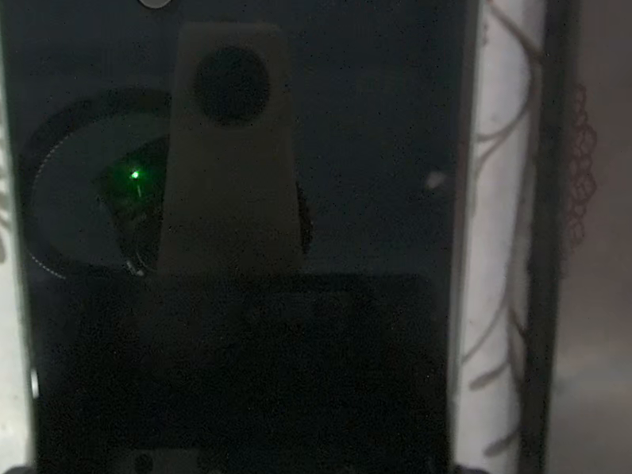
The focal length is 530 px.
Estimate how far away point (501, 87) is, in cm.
9.0
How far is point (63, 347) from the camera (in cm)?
8.4
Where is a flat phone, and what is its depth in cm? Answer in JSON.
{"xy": [233, 105], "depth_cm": 7.9}
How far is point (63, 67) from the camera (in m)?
0.077
